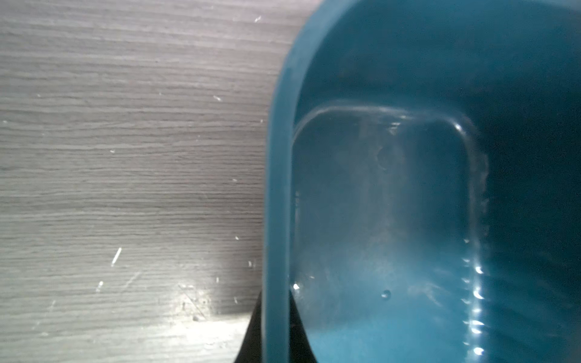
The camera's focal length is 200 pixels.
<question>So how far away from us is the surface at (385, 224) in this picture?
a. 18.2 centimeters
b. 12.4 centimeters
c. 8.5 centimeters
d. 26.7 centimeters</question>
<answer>b</answer>
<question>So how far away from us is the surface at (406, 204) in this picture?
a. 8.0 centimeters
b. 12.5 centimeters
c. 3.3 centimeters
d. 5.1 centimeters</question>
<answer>b</answer>
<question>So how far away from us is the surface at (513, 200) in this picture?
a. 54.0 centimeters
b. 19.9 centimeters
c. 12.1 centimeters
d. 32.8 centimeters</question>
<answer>c</answer>
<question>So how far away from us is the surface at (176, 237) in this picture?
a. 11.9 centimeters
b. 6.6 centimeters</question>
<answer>a</answer>
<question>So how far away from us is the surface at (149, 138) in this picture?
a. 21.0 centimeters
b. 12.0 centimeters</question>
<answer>b</answer>
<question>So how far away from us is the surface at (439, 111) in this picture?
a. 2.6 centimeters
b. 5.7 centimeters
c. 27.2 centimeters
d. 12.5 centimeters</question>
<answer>d</answer>
